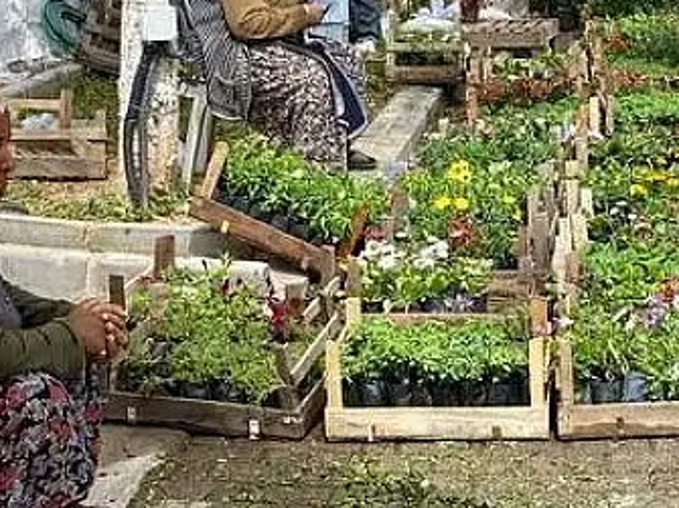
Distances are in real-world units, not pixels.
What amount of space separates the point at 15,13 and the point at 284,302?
5.10 m

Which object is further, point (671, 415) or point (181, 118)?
point (181, 118)

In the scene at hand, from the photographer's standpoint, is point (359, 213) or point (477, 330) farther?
point (359, 213)

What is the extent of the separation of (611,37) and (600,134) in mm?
2414

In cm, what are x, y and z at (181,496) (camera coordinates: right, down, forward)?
(-43, 68, 478)

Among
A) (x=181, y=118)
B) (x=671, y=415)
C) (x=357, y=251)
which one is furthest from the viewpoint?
(x=181, y=118)

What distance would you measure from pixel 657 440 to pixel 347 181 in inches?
80.6

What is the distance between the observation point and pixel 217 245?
6.61 meters

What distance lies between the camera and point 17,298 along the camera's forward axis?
13.8 feet

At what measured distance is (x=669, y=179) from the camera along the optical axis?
264 inches

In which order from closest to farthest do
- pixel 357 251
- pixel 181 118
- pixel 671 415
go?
pixel 671 415, pixel 357 251, pixel 181 118

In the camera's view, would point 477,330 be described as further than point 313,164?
No

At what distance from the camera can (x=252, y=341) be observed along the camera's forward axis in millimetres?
5292

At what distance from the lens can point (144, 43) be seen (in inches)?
274

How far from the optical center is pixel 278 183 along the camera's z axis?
6.43 meters

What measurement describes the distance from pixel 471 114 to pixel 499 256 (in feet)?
8.11

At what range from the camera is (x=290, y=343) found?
538 cm

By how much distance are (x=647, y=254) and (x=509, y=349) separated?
0.98 m

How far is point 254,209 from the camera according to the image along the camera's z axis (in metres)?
6.44

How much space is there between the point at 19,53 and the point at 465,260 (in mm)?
5013

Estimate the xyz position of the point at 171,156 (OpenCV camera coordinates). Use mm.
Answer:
(-696, -411, 7098)

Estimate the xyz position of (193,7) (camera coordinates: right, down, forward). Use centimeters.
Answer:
(-60, -102, 695)

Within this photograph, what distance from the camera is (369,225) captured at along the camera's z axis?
622cm
